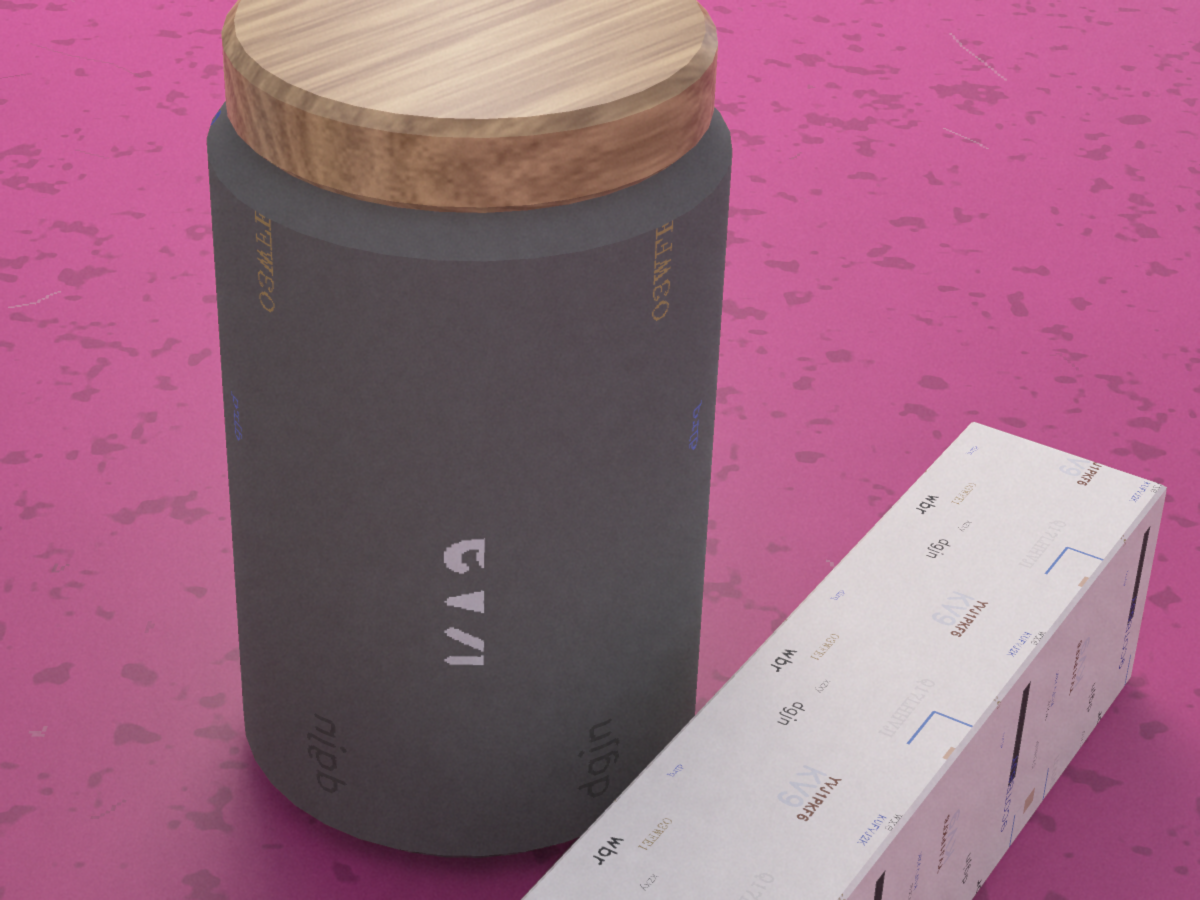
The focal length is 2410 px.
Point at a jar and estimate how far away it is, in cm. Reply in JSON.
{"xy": [468, 401], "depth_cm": 36.1}
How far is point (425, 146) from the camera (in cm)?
34.2
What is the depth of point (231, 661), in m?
0.463
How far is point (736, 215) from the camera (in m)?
0.624
